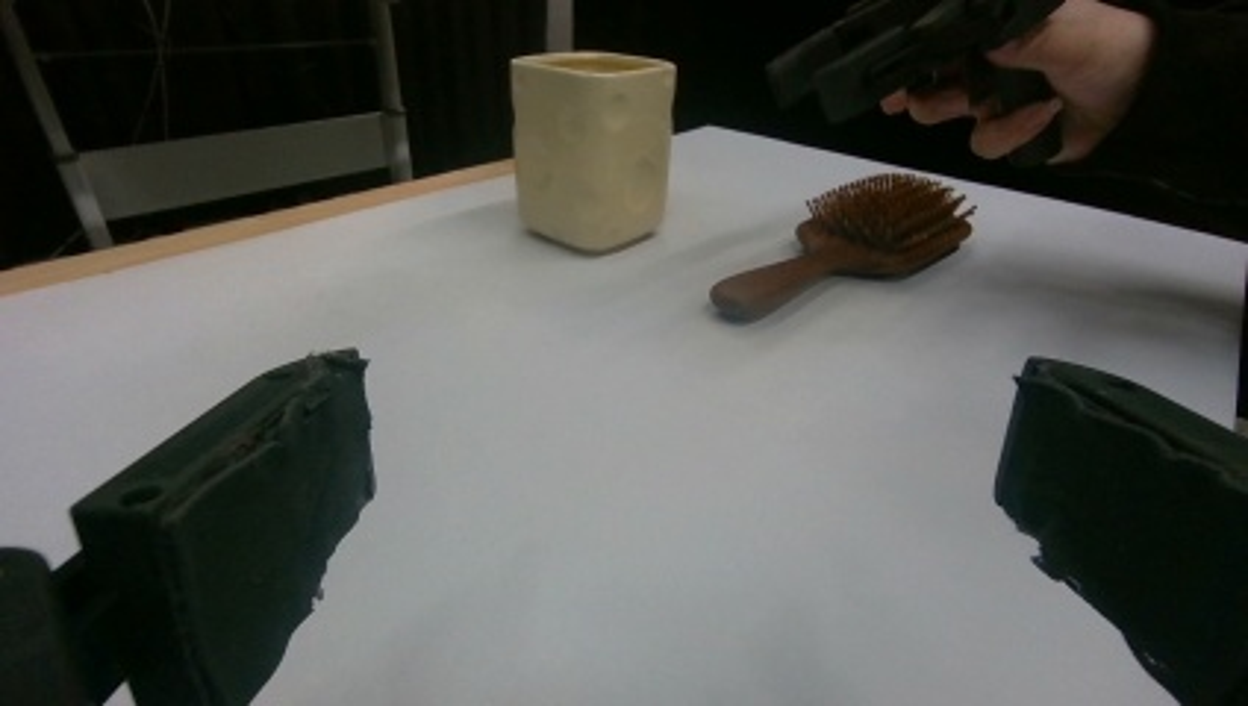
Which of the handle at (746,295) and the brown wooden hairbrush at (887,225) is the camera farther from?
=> The brown wooden hairbrush.
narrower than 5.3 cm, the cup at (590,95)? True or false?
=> False.
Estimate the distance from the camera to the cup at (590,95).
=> 35.7 cm.
